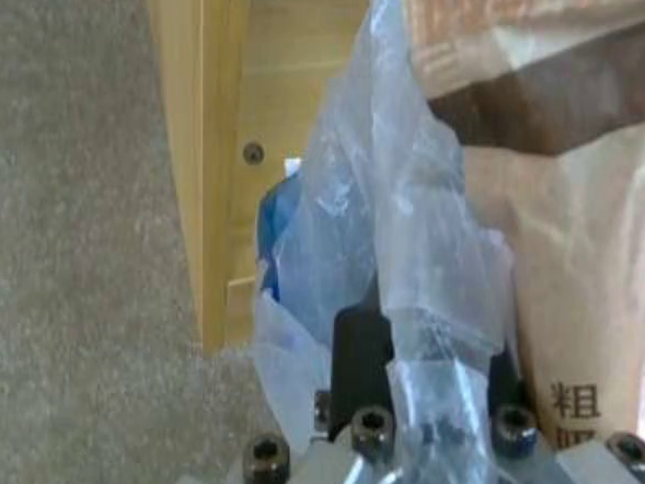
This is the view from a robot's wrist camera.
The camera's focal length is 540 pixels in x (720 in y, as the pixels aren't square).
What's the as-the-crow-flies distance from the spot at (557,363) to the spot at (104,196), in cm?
45.4 cm
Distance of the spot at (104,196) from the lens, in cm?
48.7 cm
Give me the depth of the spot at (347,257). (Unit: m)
0.148 m
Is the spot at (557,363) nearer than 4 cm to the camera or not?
no
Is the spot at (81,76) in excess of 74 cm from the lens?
no
